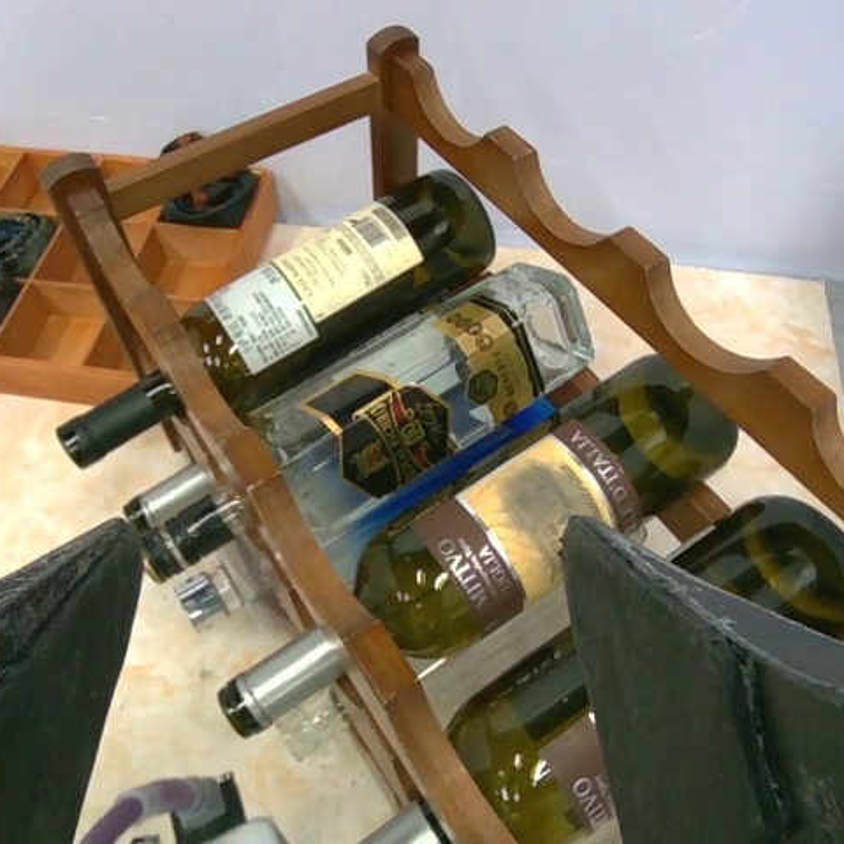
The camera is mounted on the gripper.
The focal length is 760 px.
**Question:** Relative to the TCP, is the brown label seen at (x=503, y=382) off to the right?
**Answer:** yes

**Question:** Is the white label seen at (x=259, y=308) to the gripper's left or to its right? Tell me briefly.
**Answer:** For the white label seen at (x=259, y=308), it's left.

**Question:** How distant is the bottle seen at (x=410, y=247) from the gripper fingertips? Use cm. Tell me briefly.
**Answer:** roughly 33.7 centimetres

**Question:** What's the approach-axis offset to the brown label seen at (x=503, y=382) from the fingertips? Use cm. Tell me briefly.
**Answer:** Around 20.9 centimetres to go.

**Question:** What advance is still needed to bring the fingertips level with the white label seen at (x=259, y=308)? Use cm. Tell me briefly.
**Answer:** Something like 25.9 centimetres.

